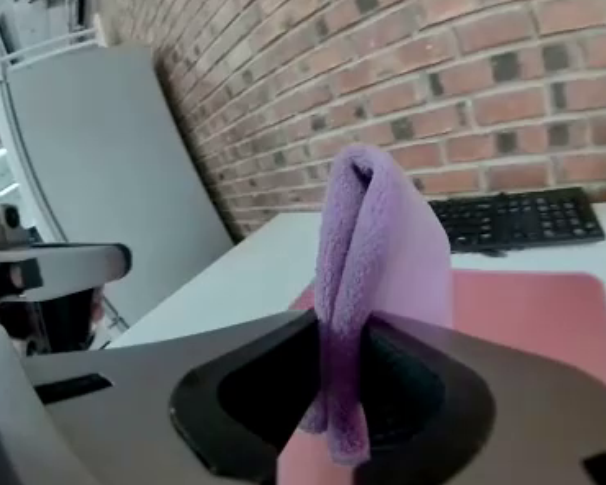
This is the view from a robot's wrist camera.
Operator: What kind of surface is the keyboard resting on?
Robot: It is resting on a white tabletop beside a brick wall.
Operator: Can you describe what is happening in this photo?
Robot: A gripper is holding a folded purple cloth above a white table with a pink mat on it. A black keyboard lies behind the cloth, near a brick wall. Part of another device is visible at the left edge.
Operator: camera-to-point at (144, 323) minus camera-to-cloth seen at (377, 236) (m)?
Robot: That's about 0.439 m.
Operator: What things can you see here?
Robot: I can see a purple cloth, a black keyboard, a pink mat, a white table, a brick wall, a large pale panel and parts of robotic or gripper equipment.
